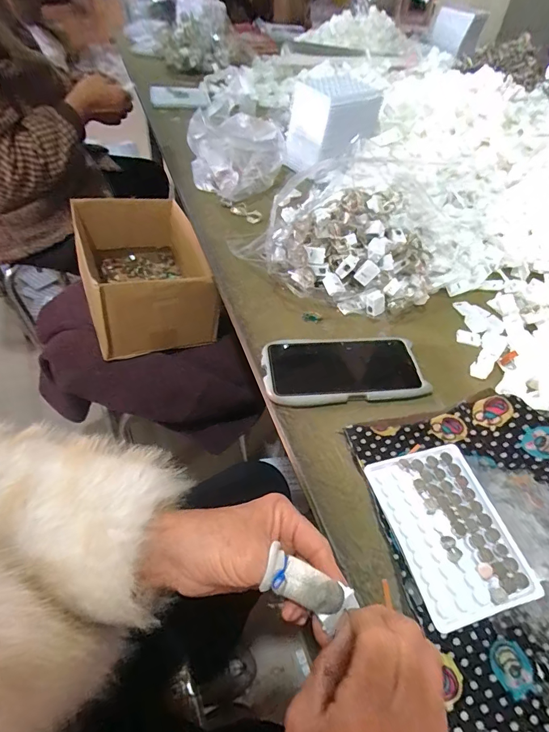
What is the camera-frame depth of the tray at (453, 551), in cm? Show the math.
Edges: (414, 452), (491, 617)
Real size across the line of sight ~ 15.2 cm
Size in pixels = sqrt((491 - 414)**2 + (617 - 452)**2) = 182 px
Focal length ~ 400 px
Distance from the camera = focal length * real size / size in pixels = 400 * 15.2 / 182 = 33.4 cm
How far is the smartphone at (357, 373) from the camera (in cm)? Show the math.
Edges: (263, 375), (420, 371)
Real size across the line of sight ~ 17.1 cm
Size in pixels = sqrt((420 - 263)**2 + (375 - 371)**2) = 157 px
Distance from the camera = focal length * real size / size in pixels = 400 * 17.1 / 157 = 43.6 cm
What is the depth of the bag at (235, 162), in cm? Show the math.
Edges: (187, 143), (284, 143)
Real size across the line of sight ~ 15.6 cm
Size in pixels = 284 - 187 = 97 px
Distance from the camera = focal length * real size / size in pixels = 400 * 15.6 / 97 = 64.3 cm
